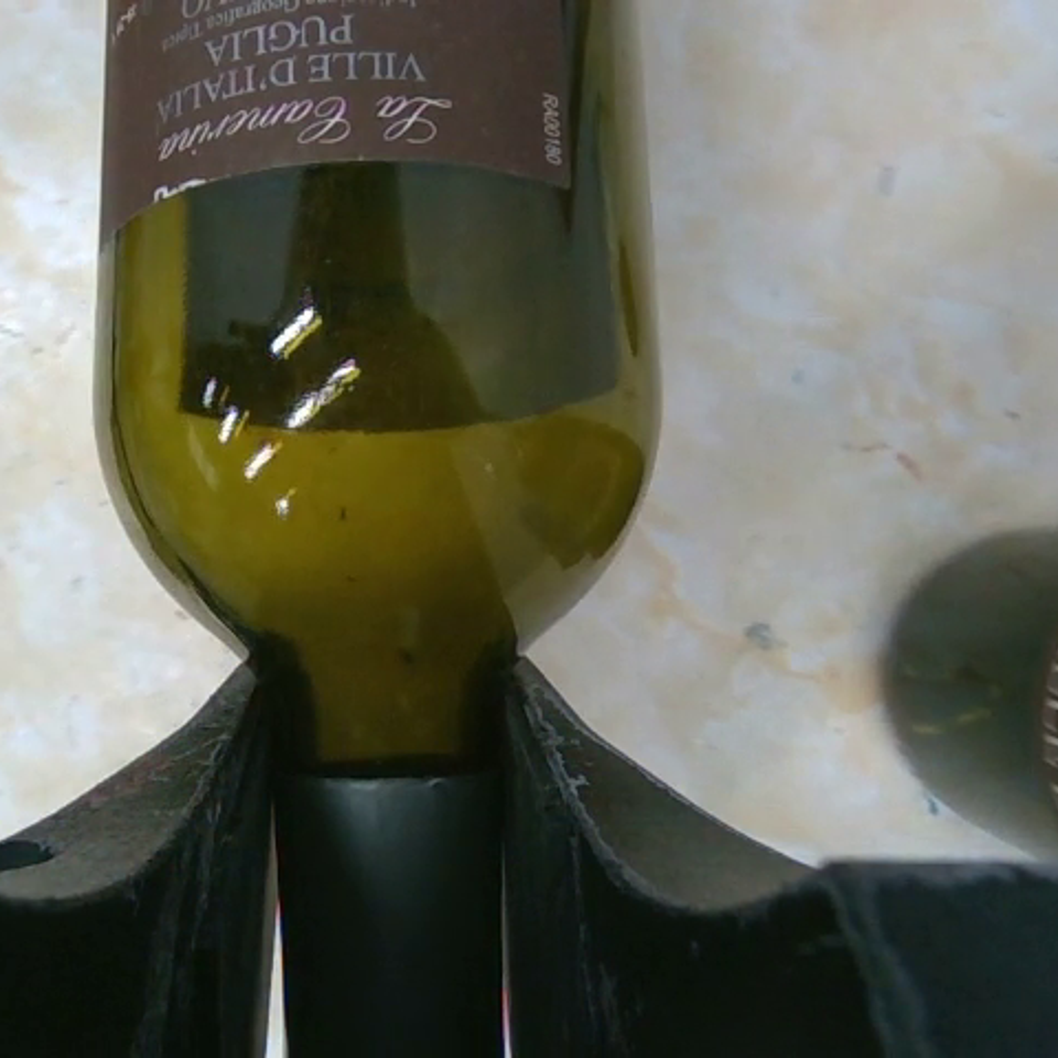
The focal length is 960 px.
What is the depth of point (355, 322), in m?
0.10
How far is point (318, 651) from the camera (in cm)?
11.0
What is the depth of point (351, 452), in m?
0.10
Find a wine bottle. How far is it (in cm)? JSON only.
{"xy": [378, 413], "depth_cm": 9.9}
